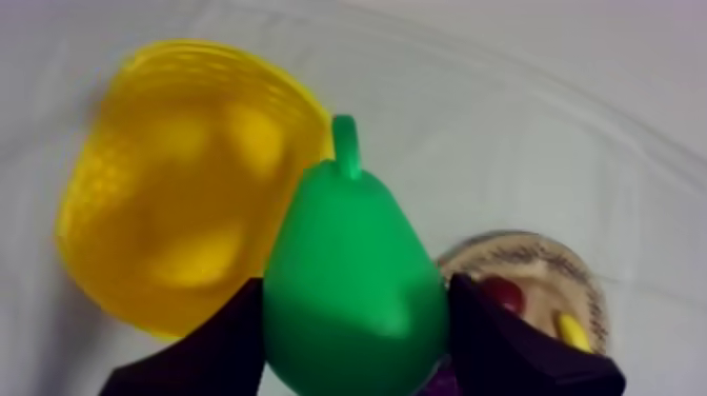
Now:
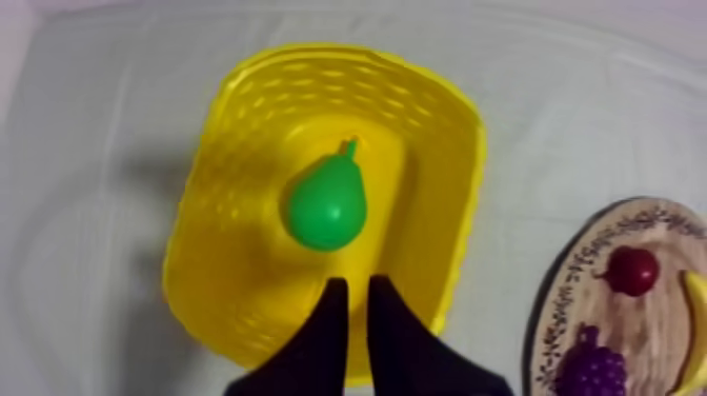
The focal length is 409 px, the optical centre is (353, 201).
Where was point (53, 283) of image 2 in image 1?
out of view
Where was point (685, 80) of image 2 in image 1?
[607, 126]
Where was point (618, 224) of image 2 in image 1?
[491, 253]
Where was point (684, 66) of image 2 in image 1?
[610, 112]
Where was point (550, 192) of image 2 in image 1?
[424, 209]
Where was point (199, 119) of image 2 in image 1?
hidden
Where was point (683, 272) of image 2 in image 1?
[558, 313]
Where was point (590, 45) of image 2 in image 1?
[508, 74]
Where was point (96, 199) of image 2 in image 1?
[18, 143]
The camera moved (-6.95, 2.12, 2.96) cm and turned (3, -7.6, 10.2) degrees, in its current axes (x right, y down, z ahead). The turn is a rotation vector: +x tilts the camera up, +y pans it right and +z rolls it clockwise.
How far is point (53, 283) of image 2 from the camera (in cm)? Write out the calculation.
Same point in image 1: out of view, so can't triangulate
Depth ≈ 36.3 cm
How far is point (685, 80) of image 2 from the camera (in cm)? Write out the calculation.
Same point in image 1: (607, 126)
Lens distortion: too large to triangulate
Depth ≈ 40.7 cm
